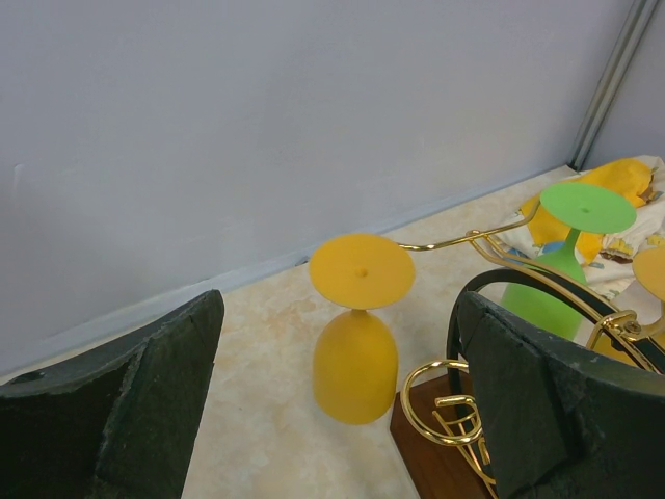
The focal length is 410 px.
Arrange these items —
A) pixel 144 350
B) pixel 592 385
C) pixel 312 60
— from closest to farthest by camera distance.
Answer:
pixel 592 385 → pixel 144 350 → pixel 312 60

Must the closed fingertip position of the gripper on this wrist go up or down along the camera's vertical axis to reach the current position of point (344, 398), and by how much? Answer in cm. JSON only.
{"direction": "down", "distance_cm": 10.9}

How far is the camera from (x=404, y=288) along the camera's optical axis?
27.4cm

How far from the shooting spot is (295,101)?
517 millimetres

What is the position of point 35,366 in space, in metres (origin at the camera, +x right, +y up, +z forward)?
(-0.406, -0.156, 0.539)

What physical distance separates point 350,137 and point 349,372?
0.37 metres

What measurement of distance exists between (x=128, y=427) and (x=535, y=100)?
814 mm

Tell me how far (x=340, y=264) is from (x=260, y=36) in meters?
0.30

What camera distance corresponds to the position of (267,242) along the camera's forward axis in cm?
64.2

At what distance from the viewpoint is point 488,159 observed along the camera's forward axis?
0.77 m

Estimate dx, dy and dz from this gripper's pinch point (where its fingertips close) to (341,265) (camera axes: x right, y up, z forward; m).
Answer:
(0.002, 0.008, 0.144)

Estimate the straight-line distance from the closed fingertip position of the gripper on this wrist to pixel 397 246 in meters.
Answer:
0.16

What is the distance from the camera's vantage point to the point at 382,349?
335 mm

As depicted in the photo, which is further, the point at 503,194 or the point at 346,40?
the point at 503,194

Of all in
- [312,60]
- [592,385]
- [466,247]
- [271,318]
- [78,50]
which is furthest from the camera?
[466,247]

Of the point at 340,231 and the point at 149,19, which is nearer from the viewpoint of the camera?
the point at 149,19

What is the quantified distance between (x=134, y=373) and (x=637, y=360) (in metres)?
0.24

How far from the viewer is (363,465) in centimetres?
43.9

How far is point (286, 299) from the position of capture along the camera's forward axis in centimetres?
60.7

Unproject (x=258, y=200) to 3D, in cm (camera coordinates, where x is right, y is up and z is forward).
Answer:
(-11.5, 7.2, 58.6)

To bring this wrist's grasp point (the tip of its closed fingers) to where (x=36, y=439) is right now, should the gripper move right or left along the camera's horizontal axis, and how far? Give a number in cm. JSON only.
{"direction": "left", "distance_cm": 4.6}

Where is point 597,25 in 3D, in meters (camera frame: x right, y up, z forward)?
(0.439, 0.379, 0.677)

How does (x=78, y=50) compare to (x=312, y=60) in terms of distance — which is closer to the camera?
(x=78, y=50)

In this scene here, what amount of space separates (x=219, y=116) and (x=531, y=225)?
19.56 inches

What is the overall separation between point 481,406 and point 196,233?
0.52 metres

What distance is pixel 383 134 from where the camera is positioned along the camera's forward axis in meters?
0.62

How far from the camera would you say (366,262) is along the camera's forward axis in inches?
11.58
